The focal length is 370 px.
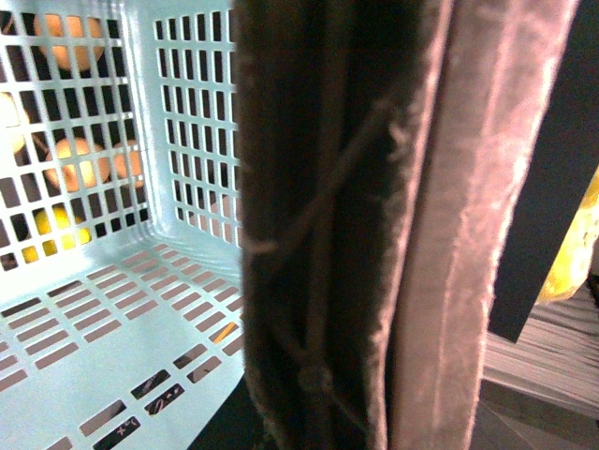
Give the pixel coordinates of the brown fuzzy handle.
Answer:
(421, 234)

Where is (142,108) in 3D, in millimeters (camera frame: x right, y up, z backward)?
(-131, 102, -311)

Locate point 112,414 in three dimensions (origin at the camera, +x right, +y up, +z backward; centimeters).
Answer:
(-10.5, -10.4, -20.8)

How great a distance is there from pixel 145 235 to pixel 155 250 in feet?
0.07

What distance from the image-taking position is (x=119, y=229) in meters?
0.34

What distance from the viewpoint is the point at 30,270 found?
288mm

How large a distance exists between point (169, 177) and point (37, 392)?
19.1 cm

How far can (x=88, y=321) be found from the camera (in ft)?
0.88

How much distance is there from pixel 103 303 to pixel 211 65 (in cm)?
19.7

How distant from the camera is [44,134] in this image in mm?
274

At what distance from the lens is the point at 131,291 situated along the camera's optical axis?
0.30 m

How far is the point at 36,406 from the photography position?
0.21m

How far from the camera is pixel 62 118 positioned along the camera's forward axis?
264 mm

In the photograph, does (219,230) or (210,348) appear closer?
(210,348)

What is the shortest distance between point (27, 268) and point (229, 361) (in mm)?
180

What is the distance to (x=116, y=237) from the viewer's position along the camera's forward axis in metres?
0.33
